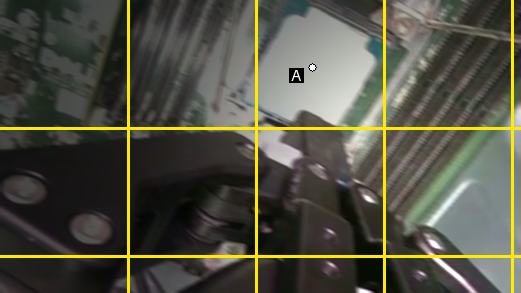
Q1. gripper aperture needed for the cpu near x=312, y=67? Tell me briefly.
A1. I'd put it at 0.045 metres.

